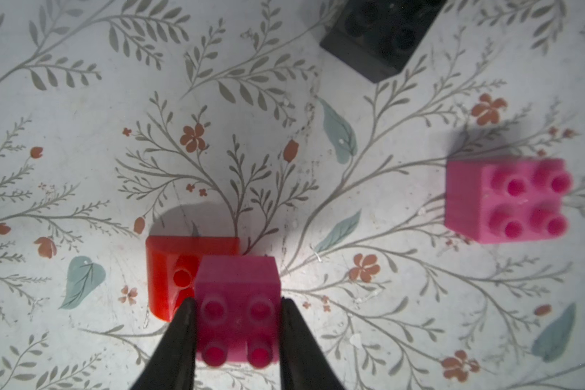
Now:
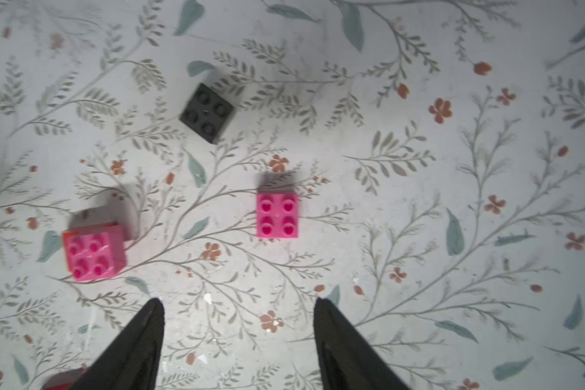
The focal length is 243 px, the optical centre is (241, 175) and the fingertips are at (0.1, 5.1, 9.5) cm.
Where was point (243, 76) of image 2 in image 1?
out of view
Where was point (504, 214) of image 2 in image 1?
out of view
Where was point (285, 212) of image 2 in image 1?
[549, 195]
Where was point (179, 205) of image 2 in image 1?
[308, 196]
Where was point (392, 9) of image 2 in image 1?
out of view
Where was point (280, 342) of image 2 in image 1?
out of view
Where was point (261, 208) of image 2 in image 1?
[505, 190]
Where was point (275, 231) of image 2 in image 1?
[527, 230]
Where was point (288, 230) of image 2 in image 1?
[555, 227]
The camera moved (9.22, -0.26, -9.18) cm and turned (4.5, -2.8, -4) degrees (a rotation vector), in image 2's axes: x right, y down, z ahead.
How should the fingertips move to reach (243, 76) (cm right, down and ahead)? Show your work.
In image 1: out of view, so can't triangulate
Depth by eye ≈ 19.9 cm
Right of the camera ≈ 0.2 cm
Down from the camera ≈ -7.6 cm
From the fingertips = (right, down, depth) - fingertips = (0.2, -7.6, 19.9) - (0.1, 5.1, 9.5) = (0.1, -12.7, 10.4) cm
Would the fingertips close on that exact spot? no
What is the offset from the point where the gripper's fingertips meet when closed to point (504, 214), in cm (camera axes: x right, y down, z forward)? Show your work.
In image 1: out of view, so can't triangulate
Depth by eye ≈ 18.8 cm
Right of the camera ≈ 20.5 cm
Down from the camera ≈ 2.9 cm
From the fingertips = (right, down, depth) - fingertips = (20.5, 2.9, 18.8) - (0.1, 5.1, 9.5) = (20.4, -2.2, 9.3) cm
Would the fingertips close on that exact spot? no
